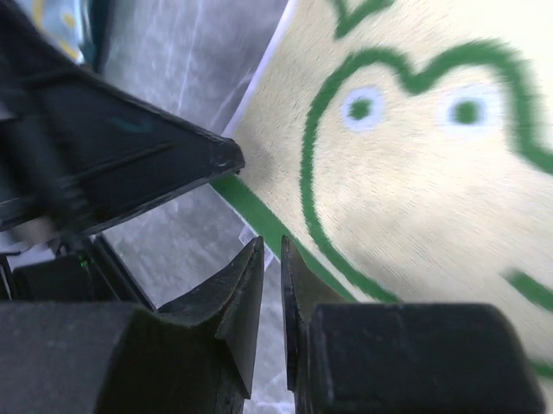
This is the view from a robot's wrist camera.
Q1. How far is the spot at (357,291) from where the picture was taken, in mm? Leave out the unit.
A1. 172

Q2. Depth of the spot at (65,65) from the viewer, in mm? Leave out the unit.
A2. 129

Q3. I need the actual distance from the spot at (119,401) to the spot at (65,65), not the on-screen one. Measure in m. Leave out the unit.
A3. 0.136

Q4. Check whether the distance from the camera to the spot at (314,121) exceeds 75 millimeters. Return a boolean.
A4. True

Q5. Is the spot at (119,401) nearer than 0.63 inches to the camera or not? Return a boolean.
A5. False

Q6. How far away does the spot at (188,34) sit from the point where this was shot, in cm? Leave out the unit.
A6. 23.6

